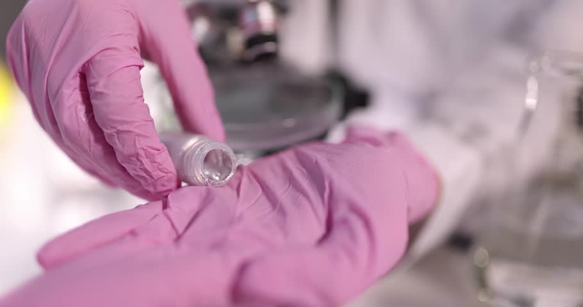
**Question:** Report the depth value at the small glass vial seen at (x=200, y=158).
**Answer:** Approximately 20.5cm.

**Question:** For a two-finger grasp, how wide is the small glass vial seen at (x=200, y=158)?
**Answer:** Approximately 1.6cm.

